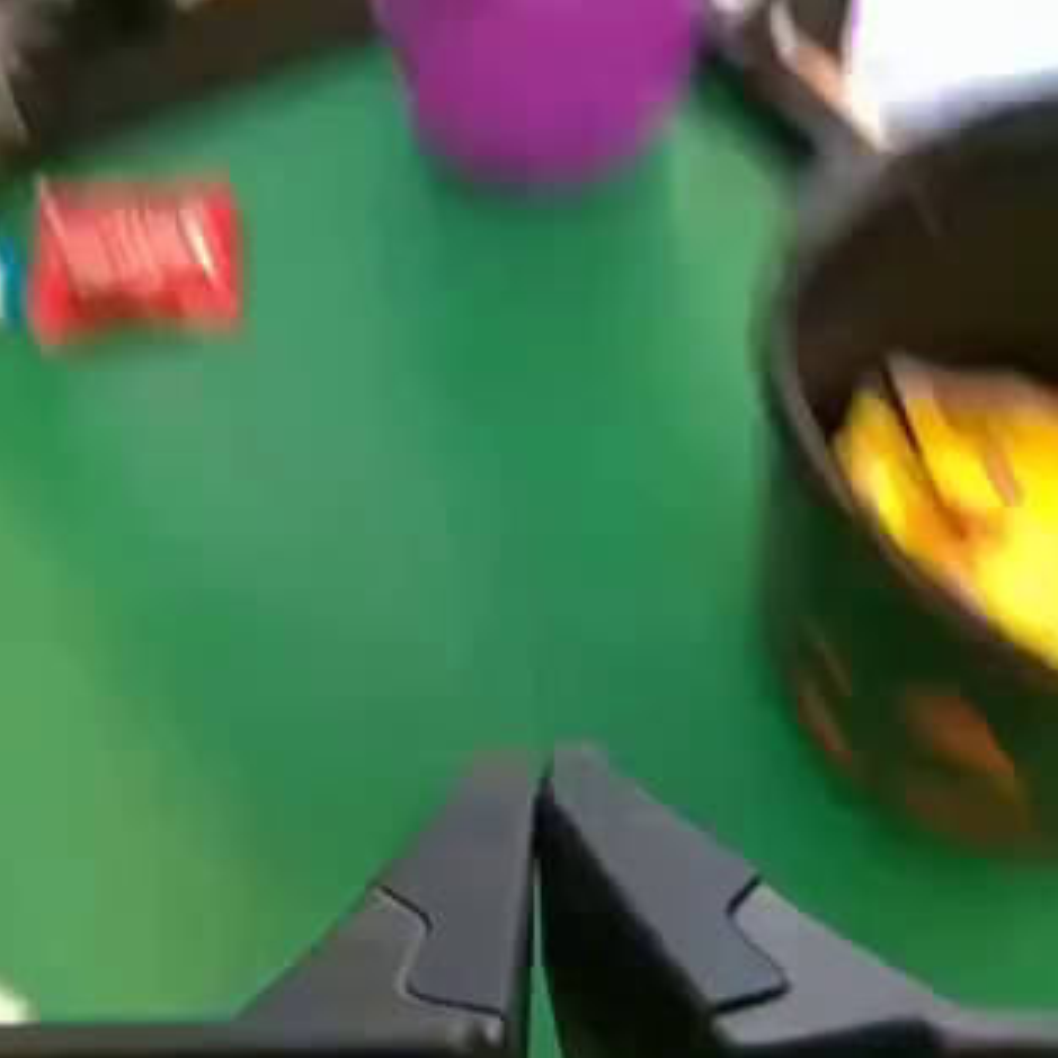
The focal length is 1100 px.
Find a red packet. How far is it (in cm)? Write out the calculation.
Pixel: (136, 241)
Endpoints: (32, 263), (238, 263)
Apparent span = 238 − 32 = 206 px
Real span ≈ 8.7 cm
Distance from the camera = focal length × real span ÷ apparent span = 1100 × 8.7 ÷ 206 = 46.5 cm
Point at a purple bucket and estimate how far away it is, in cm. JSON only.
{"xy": [542, 72], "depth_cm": 38.8}
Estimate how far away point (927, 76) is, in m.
0.477
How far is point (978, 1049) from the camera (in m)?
0.036
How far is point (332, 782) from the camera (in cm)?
33.4
